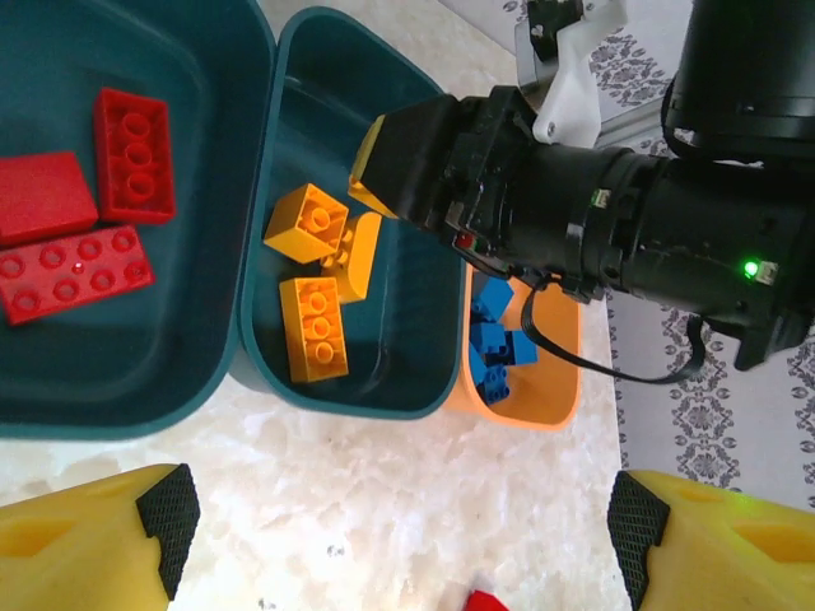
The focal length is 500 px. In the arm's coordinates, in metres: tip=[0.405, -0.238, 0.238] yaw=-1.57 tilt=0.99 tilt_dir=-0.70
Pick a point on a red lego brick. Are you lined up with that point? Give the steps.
Red lego brick: at (55, 276)
Where the gripper would land if it went straight down: (91, 450)
Offset right in the picture: about -0.031 m
Offset up in the picture: about 0.078 m
Picture right, in the arm's axes = (cos(yaw), sin(yaw)) = (cos(-1.57), sin(-1.57)) = (0.001, -1.000)
Picture up, in the arm's axes = (-sin(yaw), cos(yaw)) = (1.000, 0.001)
Move = offset right * picture right + offset up * picture up = -0.031 * (0.001, -1.000) + 0.078 * (1.000, 0.001) = (0.078, 0.031) m
New position = tip + move = (0.405, -0.238) + (0.078, 0.031) = (0.483, -0.207) m
Length of the move = sqrt(0.078^2 + 0.031^2) = 0.084 m
Lined up (within 0.02 m)? 0.084 >= 0.02, so no
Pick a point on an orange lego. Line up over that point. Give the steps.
Orange lego: at (310, 299)
Where the gripper would land if it went straight down: (91, 450)
Offset right in the picture: about 0.101 m
Offset up in the picture: about 0.090 m
Picture right, in the arm's axes = (cos(yaw), sin(yaw)) = (cos(-1.57), sin(-1.57)) = (0.001, -1.000)
Picture up, in the arm's axes = (-sin(yaw), cos(yaw)) = (1.000, 0.001)
Move = offset right * picture right + offset up * picture up = 0.101 * (0.001, -1.000) + 0.090 * (1.000, 0.001) = (0.090, -0.101) m
New position = tip + move = (0.405, -0.238) + (0.090, -0.101) = (0.495, -0.339) m
Length of the move = sqrt(0.090^2 + (-0.101)^2) = 0.135 m
Lined up before moving (within 0.02 m)? 0.135 >= 0.02, so no
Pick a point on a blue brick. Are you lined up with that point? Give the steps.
Blue brick: at (493, 293)
Where the gripper would land if it went straight down: (91, 450)
Offset right in the picture: about 0.276 m
Offset up in the picture: about 0.127 m
Picture right, in the arm's axes = (cos(yaw), sin(yaw)) = (cos(-1.57), sin(-1.57)) = (0.001, -1.000)
Picture up, in the arm's axes = (-sin(yaw), cos(yaw)) = (1.000, 0.001)
Move = offset right * picture right + offset up * picture up = 0.276 * (0.001, -1.000) + 0.127 * (1.000, 0.001) = (0.127, -0.276) m
New position = tip + move = (0.405, -0.238) + (0.127, -0.276) = (0.532, -0.514) m
Length of the move = sqrt(0.127^2 + (-0.276)^2) = 0.304 m
Lined up (within 0.02 m)? 0.304 >= 0.02, so no
